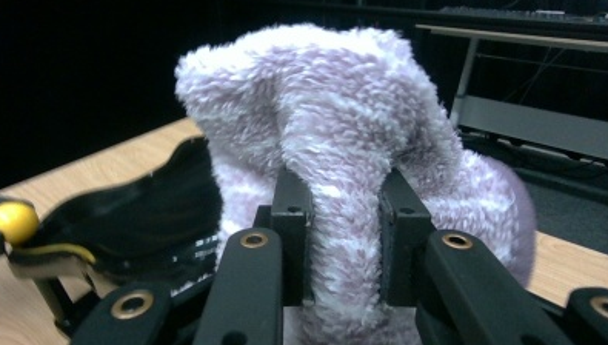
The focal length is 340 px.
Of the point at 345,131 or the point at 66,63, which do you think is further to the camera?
the point at 66,63

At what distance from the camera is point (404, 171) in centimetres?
10.8

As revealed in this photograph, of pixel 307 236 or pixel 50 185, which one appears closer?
pixel 307 236

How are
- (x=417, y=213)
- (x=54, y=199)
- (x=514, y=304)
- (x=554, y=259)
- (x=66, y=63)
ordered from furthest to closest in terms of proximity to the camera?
(x=66, y=63) → (x=54, y=199) → (x=554, y=259) → (x=417, y=213) → (x=514, y=304)

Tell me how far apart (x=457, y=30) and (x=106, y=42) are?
118.2cm

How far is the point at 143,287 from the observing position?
6.1cm

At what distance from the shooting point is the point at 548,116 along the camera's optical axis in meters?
1.432

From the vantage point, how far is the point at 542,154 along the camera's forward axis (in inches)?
75.31

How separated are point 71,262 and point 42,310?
0.516 ft

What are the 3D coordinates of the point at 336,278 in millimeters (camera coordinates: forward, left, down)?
(83, -8, 26)

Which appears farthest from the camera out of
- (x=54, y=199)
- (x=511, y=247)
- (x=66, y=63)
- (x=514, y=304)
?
(x=66, y=63)

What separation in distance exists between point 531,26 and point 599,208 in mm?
1118

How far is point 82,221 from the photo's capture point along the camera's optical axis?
0.964ft

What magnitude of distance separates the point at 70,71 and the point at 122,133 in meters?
0.289

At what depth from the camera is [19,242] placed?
0.847ft

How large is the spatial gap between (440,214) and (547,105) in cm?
188.6

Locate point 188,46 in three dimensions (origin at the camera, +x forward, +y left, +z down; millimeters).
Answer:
(1467, 507, -552)

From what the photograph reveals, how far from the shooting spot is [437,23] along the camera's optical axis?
3.354ft

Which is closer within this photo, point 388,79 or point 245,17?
point 388,79

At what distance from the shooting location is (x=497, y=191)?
10.9 centimetres

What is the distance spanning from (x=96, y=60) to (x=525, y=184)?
1.974 m

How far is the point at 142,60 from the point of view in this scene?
1.314 m

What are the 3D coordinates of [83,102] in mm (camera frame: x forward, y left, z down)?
(1180, 782, -249)
